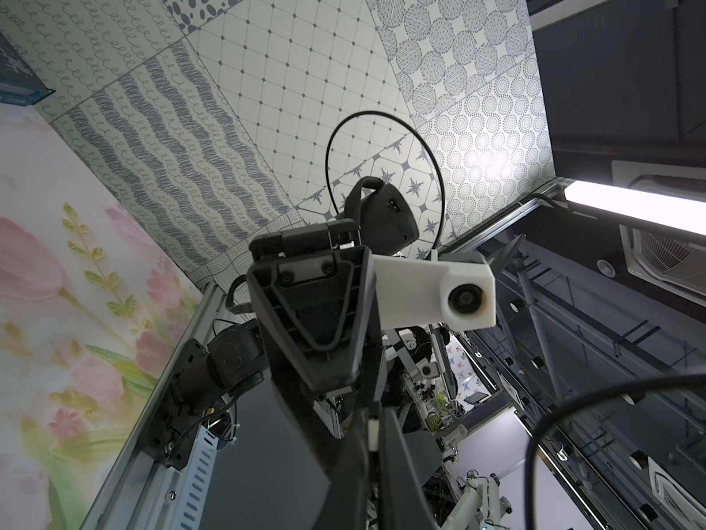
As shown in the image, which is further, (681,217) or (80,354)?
(681,217)

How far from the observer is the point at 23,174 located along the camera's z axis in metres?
0.44

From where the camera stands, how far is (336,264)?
15.9 cm

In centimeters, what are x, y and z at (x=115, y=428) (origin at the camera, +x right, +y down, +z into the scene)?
(-27.6, 17.9, 37.5)

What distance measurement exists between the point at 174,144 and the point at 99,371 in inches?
17.36

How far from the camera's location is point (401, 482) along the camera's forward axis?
66mm

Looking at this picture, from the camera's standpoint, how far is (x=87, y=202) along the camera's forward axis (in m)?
0.53

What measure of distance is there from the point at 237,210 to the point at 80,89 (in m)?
0.33

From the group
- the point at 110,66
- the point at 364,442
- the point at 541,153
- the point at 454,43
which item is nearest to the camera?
the point at 364,442

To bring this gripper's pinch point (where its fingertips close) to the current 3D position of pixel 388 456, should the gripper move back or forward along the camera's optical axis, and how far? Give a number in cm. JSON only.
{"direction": "back", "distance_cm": 2.2}

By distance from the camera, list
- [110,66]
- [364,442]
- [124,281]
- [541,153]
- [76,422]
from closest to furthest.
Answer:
[364,442]
[76,422]
[124,281]
[110,66]
[541,153]

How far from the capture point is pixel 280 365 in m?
0.17

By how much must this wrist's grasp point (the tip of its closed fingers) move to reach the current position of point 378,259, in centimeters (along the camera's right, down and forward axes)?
(0.9, -5.2, 8.7)

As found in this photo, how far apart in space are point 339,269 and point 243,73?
62.3cm

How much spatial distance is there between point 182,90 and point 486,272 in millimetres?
688

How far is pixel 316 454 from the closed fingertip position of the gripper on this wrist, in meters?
0.04

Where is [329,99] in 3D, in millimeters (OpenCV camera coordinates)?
(-48, -343, 655)

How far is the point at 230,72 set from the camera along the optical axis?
0.61 metres

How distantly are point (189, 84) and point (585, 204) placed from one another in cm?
90.9

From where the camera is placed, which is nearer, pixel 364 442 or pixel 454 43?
pixel 364 442

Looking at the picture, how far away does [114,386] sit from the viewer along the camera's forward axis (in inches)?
15.74

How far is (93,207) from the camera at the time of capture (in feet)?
1.74

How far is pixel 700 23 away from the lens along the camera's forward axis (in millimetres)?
1633

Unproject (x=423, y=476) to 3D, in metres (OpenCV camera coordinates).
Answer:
(0.542, 1.486, 2.230)

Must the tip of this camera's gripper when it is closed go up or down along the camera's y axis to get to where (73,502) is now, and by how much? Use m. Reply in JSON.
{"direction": "down", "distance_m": 0.161}

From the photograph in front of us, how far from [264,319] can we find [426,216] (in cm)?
72.0

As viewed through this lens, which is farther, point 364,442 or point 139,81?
point 139,81
